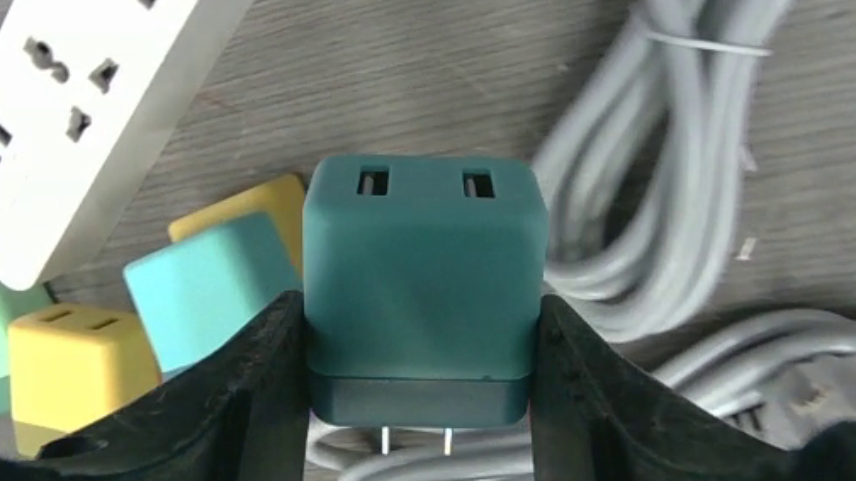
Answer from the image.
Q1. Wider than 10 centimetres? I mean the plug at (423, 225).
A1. no

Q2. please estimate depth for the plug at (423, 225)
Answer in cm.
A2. 11.8

